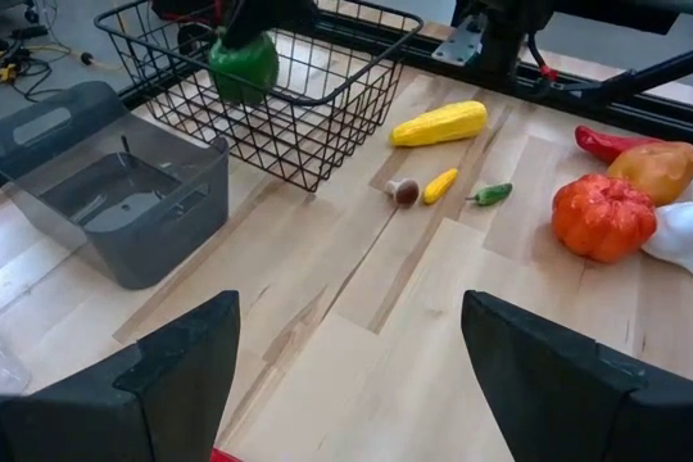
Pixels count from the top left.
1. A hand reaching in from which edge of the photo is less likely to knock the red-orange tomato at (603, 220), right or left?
left
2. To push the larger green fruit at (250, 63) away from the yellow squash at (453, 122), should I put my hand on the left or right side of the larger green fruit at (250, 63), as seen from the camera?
right
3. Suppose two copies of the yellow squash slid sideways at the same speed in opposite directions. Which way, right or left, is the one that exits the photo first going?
right
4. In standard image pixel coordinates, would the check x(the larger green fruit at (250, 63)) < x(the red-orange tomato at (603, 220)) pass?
yes
